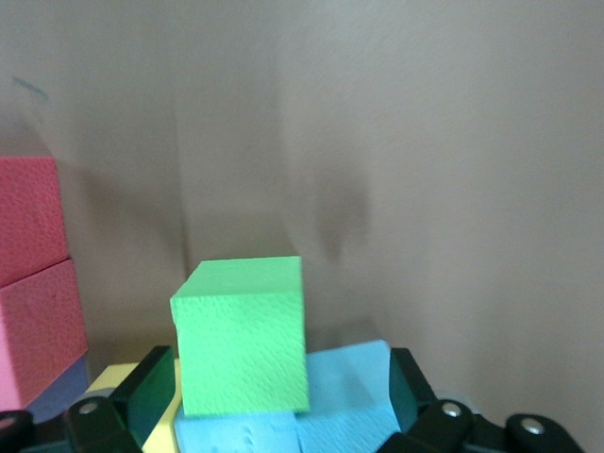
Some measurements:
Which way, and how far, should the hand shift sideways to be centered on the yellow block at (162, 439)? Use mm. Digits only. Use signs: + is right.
-57
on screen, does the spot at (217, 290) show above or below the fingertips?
Above.
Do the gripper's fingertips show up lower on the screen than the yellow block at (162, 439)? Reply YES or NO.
NO.
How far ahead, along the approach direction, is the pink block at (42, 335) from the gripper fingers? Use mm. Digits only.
27
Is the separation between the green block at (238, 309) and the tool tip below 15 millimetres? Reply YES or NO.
NO.
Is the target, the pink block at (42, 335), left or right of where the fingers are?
left
